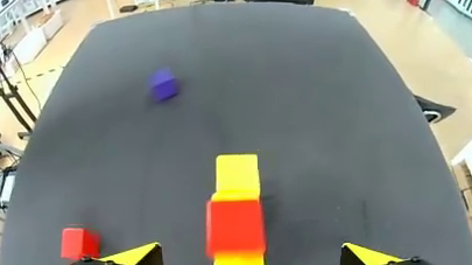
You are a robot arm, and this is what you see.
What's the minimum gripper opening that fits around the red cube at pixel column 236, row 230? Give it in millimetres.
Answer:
30 millimetres
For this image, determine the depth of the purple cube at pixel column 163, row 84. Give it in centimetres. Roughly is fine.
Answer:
31 centimetres
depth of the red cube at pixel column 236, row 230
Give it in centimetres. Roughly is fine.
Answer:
13 centimetres
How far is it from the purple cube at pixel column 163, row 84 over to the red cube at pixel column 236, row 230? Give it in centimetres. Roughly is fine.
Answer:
26 centimetres
